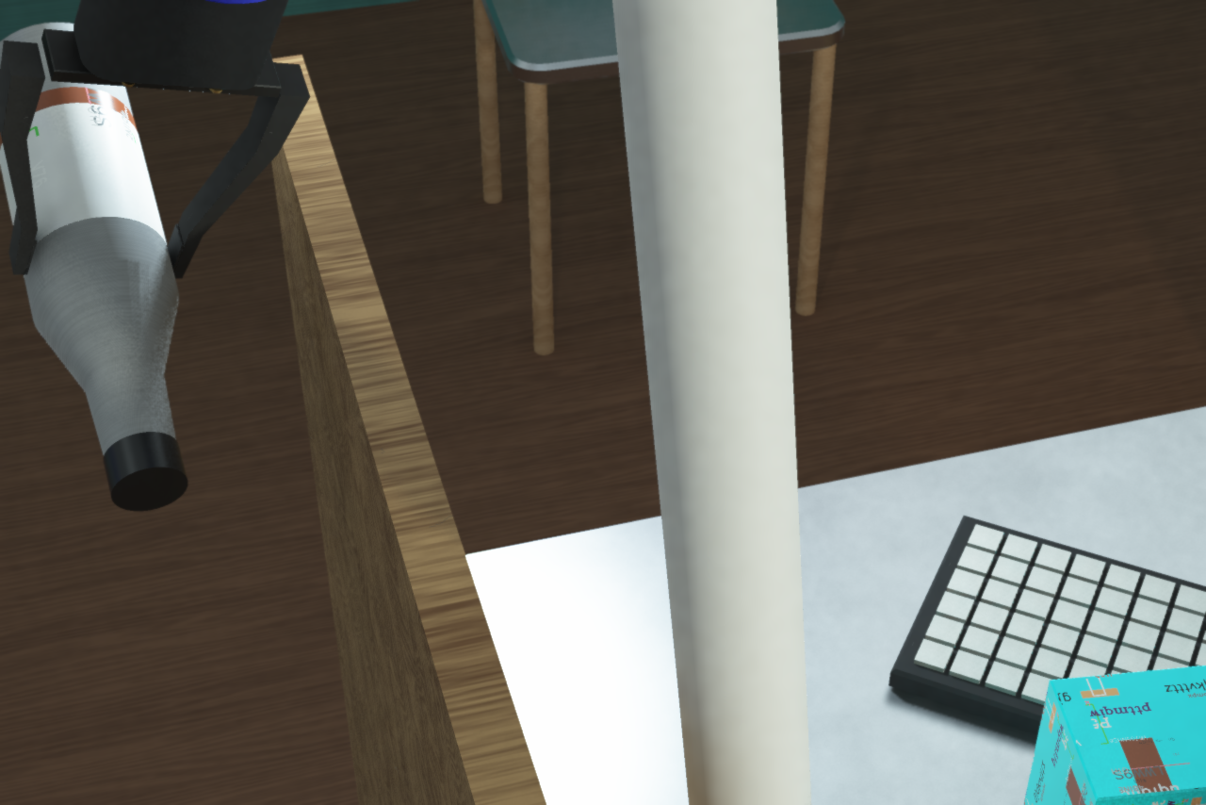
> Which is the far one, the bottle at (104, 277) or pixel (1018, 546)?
Pixel (1018, 546).
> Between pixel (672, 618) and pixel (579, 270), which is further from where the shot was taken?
Pixel (579, 270).
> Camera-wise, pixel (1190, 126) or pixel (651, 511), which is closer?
Pixel (651, 511).
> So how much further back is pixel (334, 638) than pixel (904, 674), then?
1.31 metres.
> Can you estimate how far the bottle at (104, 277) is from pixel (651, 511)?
1.73 metres.
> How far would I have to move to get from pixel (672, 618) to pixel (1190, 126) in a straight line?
2.79 metres.
